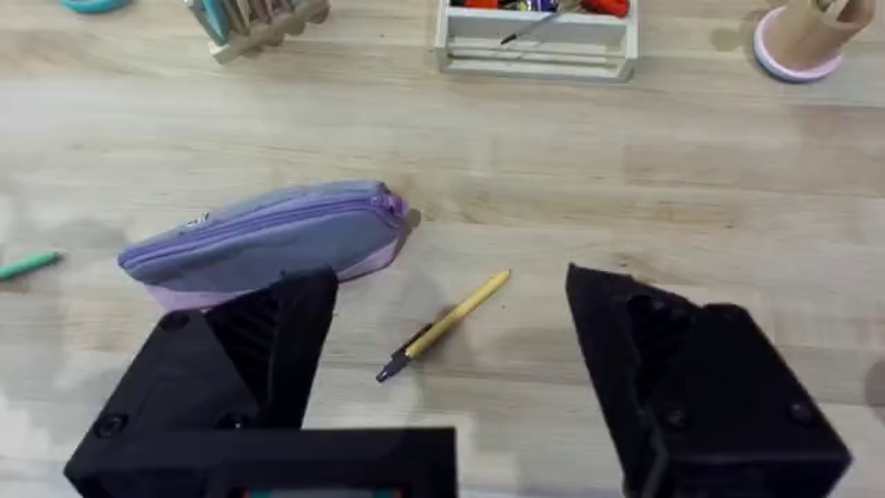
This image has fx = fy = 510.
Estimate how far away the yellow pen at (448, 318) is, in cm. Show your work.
Real span ≈ 14.6 cm
Edge pixels: (376, 379), (507, 270)
Span in pixels = sqrt((507 - 376)^2 + (379 - 270)^2) = 170 px
Distance = focal length * real span / span in pixels = 510 * 14.6 / 170 = 43.8 cm
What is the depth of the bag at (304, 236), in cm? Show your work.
Real span ≈ 21.9 cm
Edge pixels: (125, 271), (409, 216)
Span in pixels = sqrt((409 - 125)^2 + (271 - 216)^2) = 289 px
Distance = focal length * real span / span in pixels = 510 * 21.9 / 289 = 38.6 cm
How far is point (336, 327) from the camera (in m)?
0.45
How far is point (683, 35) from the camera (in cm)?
50.2
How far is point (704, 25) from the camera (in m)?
0.50
